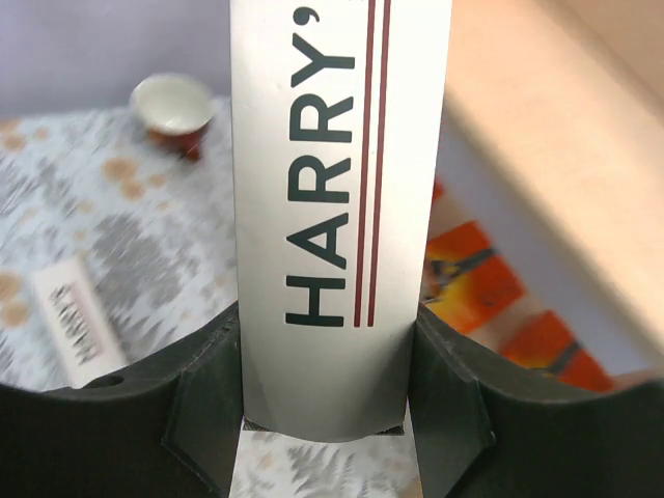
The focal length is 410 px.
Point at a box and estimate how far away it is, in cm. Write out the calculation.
Location: (337, 208)
Edges: (236, 220), (430, 220)
Size in pixels = 430 - 236 = 194 px
Physical size: about 5.1 cm
Distance from the camera = focal length * physical size / size in pixels = 410 * 5.1 / 194 = 10.8 cm
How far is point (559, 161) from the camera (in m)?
0.233
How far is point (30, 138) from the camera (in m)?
0.586
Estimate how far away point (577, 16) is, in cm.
31.5
